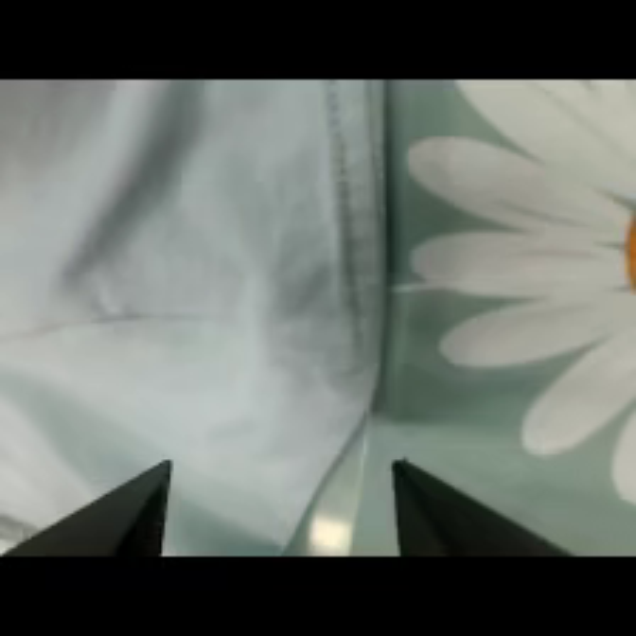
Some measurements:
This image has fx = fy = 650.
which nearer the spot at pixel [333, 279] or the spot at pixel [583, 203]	the spot at pixel [583, 203]
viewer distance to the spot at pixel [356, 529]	20.0 cm
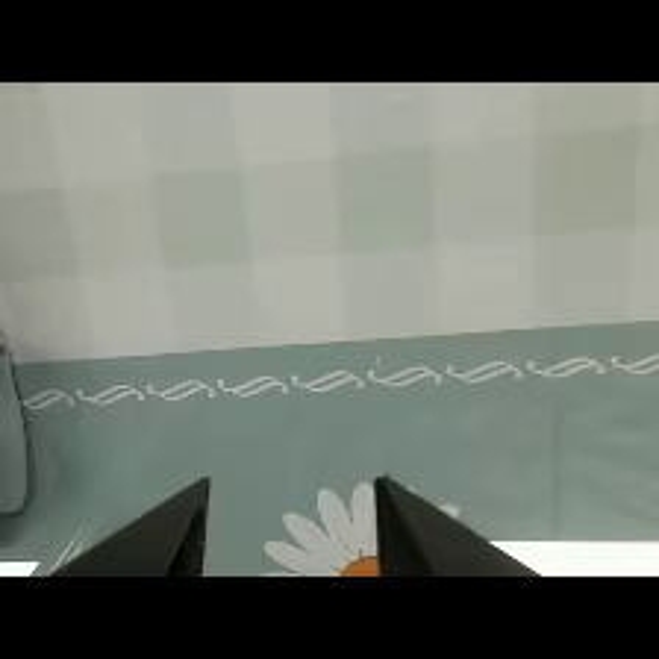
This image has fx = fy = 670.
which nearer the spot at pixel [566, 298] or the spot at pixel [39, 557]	the spot at pixel [566, 298]
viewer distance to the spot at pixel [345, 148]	28.9 cm
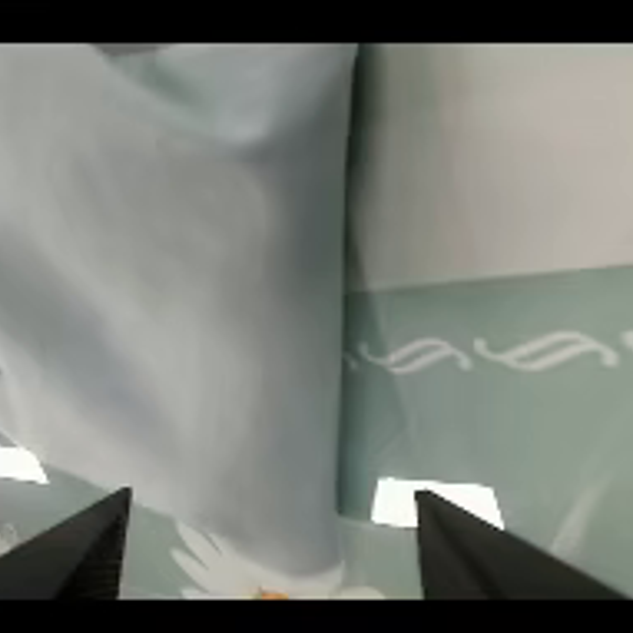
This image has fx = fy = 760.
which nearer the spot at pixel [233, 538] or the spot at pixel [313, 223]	the spot at pixel [313, 223]
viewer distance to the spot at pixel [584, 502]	19.6 cm
